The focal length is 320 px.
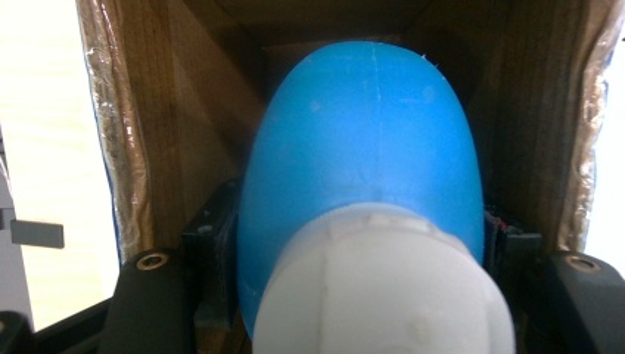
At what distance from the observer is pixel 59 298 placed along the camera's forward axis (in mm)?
279

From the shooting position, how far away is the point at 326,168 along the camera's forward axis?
0.069m

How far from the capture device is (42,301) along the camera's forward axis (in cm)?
28.1

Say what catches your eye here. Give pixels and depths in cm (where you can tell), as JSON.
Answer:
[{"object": "blue bottle", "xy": [360, 140], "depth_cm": 7.0}, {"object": "white cap", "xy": [383, 288]}]

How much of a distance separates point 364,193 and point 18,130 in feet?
1.020

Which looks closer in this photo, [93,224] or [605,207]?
[605,207]

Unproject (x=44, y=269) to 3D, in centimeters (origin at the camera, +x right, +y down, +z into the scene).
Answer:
(-23.2, 7.9, 27.5)

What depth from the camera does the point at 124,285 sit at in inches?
2.38

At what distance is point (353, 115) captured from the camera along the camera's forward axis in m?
0.071

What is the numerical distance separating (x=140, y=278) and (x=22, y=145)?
11.09 inches

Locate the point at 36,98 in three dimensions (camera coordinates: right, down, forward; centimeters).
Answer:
(-21.6, -6.2, 24.8)

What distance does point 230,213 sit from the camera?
81mm

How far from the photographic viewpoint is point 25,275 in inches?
10.89

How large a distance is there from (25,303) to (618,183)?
0.485 meters

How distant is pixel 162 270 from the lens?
6.4 centimetres

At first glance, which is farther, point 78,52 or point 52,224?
point 52,224

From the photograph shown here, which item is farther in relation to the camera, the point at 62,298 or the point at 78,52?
the point at 62,298

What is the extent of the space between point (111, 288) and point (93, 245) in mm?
40
